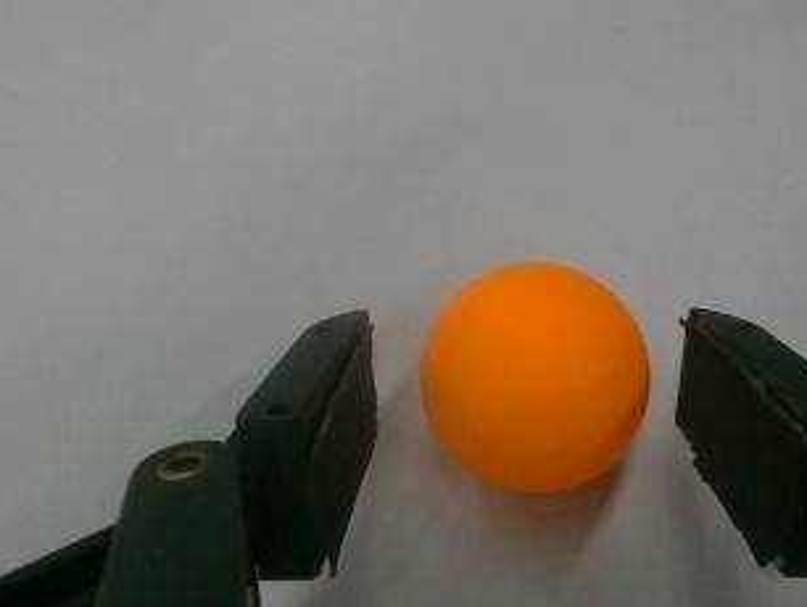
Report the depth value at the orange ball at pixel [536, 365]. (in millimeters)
The camera is 85 mm from the orange ball at pixel [536, 365].
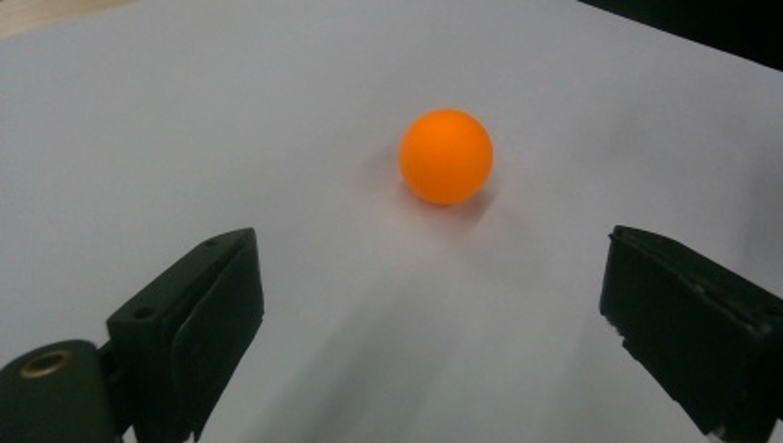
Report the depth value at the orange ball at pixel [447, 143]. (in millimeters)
The camera is 155 mm from the orange ball at pixel [447, 143].
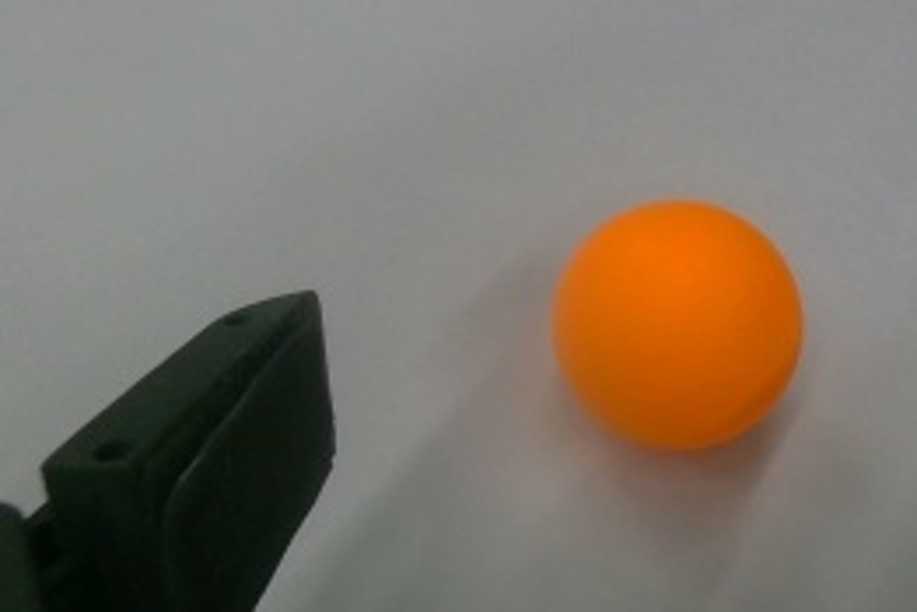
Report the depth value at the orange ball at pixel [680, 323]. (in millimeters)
The camera is 107 mm from the orange ball at pixel [680, 323].
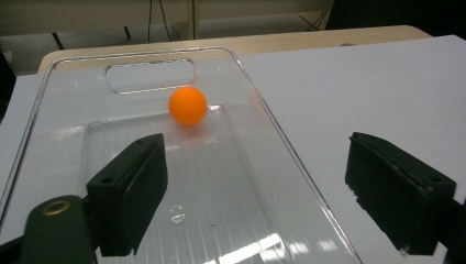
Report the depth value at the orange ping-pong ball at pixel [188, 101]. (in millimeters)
The camera is 231 mm from the orange ping-pong ball at pixel [188, 101].
